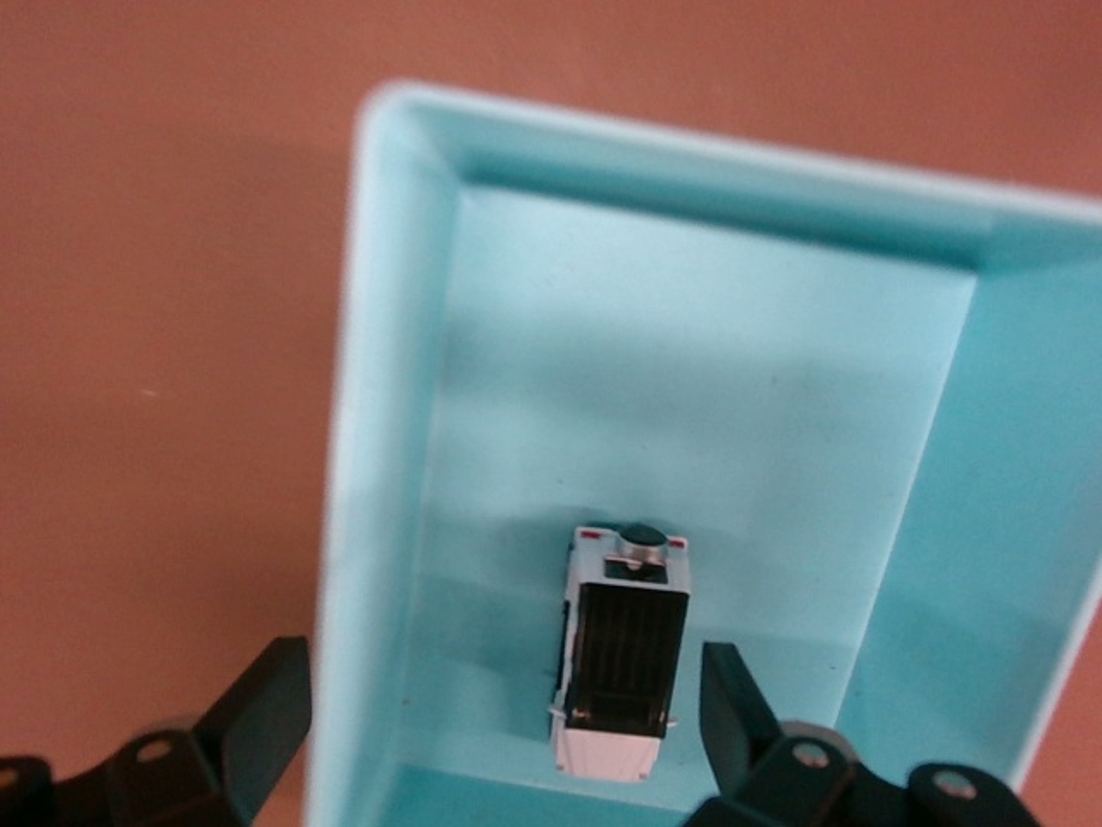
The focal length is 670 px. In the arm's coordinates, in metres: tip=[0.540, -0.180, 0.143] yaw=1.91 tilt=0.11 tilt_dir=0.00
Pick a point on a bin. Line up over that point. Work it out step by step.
Bin: pixel (352, 433)
Spot straight below the gripper: (540, 475)
Gap right in the image ≈ -0.052 m
Gap up in the image ≈ 0.045 m
Image right, in the arm's axes = (cos(yaw), sin(yaw)) = (cos(1.91), sin(1.91)) = (-0.333, 0.943)
Image up, in the arm's axes = (-sin(yaw), cos(yaw)) = (-0.943, -0.333)
Move = gap right * image right + gap up * image up = -0.052 * (-0.333, 0.943) + 0.045 * (-0.943, -0.333) = (-0.025, -0.064) m
Goal = tip + move = (0.540, -0.180) + (-0.025, -0.064) = (0.515, -0.244) m
Distance to move = sqrt((-0.025)^2 + (-0.064)^2) = 0.069 m
Already lined up (within 0.02 m)? 0.069 >= 0.02, so no
